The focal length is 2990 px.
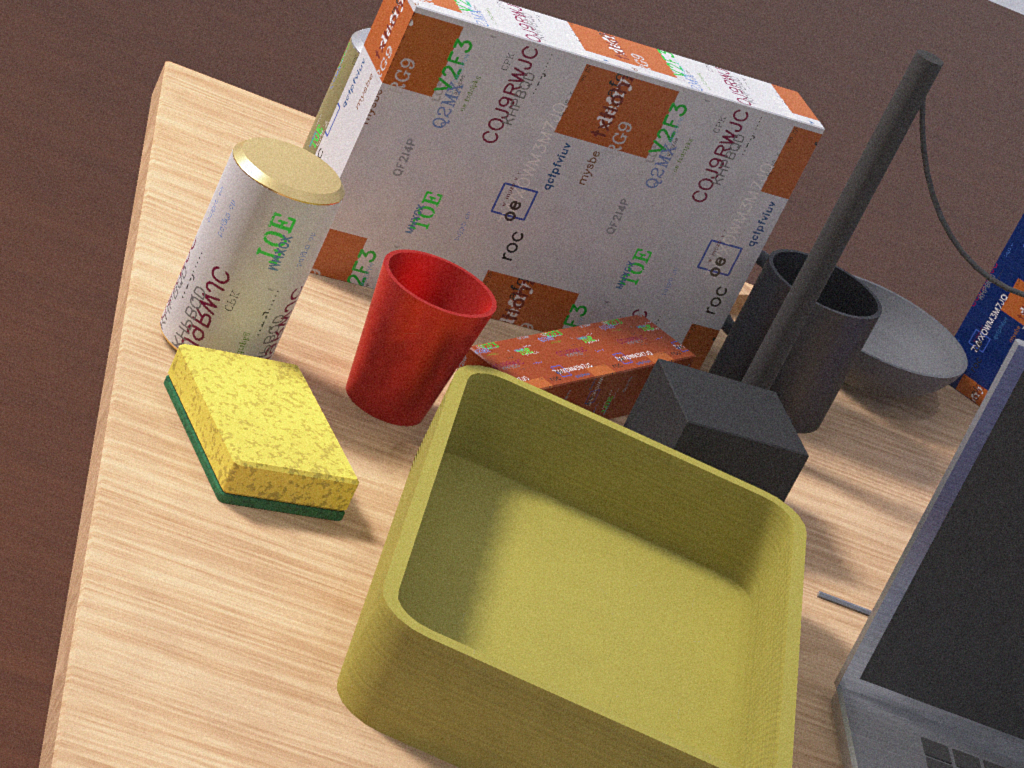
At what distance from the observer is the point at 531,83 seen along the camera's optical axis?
1.798 meters

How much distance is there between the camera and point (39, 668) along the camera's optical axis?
9.359 feet

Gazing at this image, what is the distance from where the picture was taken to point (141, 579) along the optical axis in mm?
1454

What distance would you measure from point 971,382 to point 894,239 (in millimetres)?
2823

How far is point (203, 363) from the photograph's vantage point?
1.611m

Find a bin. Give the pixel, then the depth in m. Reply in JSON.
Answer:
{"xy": [577, 597], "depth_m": 1.615}

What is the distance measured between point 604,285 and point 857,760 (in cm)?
43.0

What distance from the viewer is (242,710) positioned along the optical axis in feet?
4.572

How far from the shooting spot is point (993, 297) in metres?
2.083

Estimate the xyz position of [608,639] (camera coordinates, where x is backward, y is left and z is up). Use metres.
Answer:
(-1.590, -0.051, -0.136)

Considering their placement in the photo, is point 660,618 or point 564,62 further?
point 564,62

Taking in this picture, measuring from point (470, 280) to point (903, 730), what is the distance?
355 millimetres

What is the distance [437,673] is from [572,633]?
18.2 centimetres

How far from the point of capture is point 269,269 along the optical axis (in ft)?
5.361

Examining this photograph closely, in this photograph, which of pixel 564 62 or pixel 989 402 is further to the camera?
pixel 564 62

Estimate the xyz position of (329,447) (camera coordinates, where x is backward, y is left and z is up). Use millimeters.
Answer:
(-1590, 97, -34)

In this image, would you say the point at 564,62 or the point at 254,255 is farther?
the point at 564,62

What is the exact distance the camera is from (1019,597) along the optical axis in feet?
5.310

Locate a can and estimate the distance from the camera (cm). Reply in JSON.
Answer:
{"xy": [253, 249], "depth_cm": 162.8}
